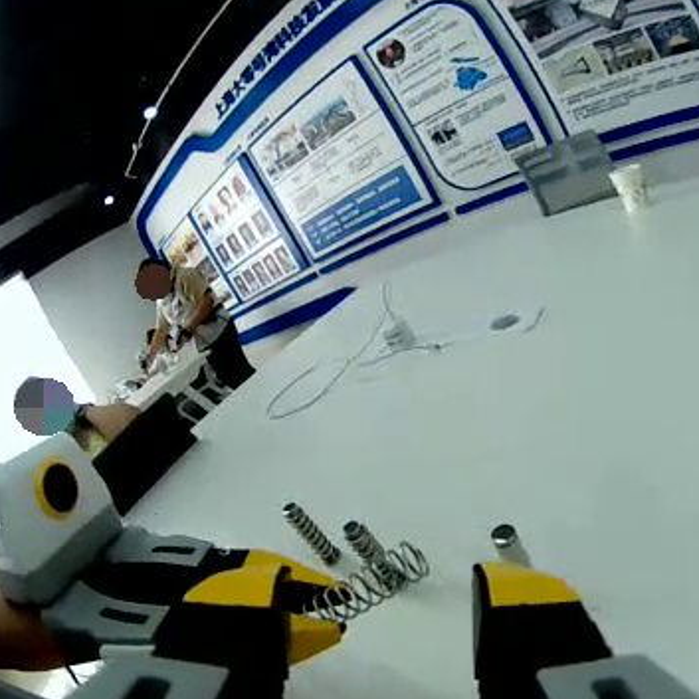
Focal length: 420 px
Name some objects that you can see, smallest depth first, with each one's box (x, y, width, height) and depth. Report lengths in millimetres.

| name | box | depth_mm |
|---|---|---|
| small metal cylinder | [491, 523, 40, 43] | 167 |
| white paper cup | [608, 164, 43, 50] | 639 |

